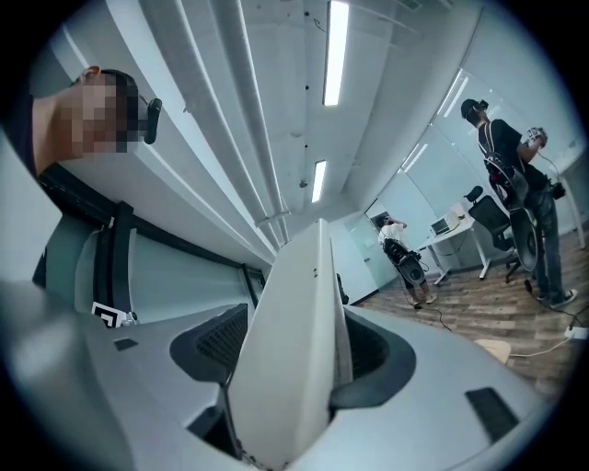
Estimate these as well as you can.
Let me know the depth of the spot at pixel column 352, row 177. 357 cm
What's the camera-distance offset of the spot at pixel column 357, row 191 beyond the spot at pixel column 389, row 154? 151 cm
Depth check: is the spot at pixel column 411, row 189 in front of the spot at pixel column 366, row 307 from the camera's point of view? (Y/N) Y
